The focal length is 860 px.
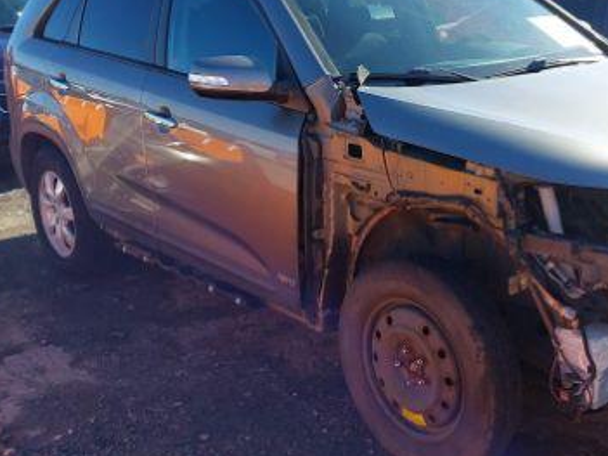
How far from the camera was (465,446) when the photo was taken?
119 inches

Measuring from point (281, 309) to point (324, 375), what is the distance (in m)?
0.52

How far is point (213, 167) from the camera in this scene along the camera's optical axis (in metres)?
3.91

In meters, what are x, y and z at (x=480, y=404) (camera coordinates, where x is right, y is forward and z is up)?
(0.61, 2.93, -0.61)

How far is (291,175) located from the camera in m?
3.47

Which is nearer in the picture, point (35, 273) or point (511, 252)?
point (511, 252)

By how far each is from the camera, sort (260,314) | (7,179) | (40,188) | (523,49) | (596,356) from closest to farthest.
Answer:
(596,356), (523,49), (260,314), (40,188), (7,179)

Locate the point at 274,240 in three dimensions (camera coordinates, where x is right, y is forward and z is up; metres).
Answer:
(-0.12, 3.69, -0.05)

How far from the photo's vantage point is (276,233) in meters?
3.67

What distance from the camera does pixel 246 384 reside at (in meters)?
4.14

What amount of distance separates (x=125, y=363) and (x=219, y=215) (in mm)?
1007

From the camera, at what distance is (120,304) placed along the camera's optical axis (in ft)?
17.2

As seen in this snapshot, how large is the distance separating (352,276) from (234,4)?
4.53 feet

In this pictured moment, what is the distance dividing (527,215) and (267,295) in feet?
4.83

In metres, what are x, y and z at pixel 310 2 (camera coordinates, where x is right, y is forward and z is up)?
(0.03, 3.70, 0.97)

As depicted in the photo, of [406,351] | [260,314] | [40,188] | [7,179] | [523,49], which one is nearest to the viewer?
[406,351]

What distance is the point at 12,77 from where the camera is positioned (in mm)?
5751

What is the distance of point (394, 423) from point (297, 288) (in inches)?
27.9

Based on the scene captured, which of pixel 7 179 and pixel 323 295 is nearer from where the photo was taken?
pixel 323 295

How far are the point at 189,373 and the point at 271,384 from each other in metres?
0.44

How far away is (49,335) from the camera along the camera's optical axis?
4865 mm

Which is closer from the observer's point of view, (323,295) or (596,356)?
(596,356)

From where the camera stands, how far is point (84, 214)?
536 cm
